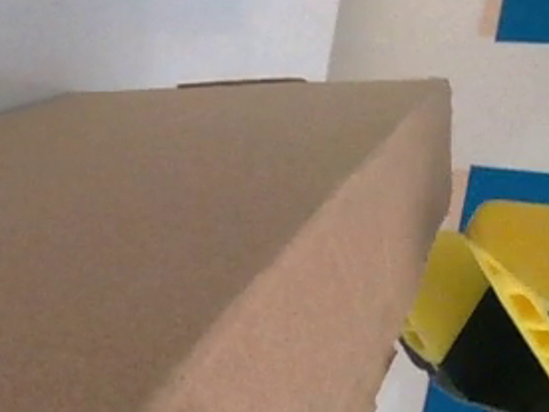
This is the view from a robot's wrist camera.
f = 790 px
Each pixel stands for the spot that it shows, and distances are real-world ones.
The vector from the spot at pixel [464, 289] to the spot at pixel [156, 375] has a length of 26.1cm.
Of the spot at pixel [124, 158] and the spot at pixel [156, 375], the lower depth value goes to the spot at pixel [156, 375].
The actual distance between the spot at pixel [285, 257] and the spot at pixel [333, 38] is close to 62.4cm.
The spot at pixel [96, 349] has a depth from the camera of 9.5cm.
The Euclidean distance from the spot at pixel [124, 158] to the spot at pixel [96, 349] measures 10.6cm.
The distance between the camera and the spot at pixel [333, 38] comes out to 72.7cm.
In this image, the depth of the spot at pixel [464, 289] is roughly 33.2cm.
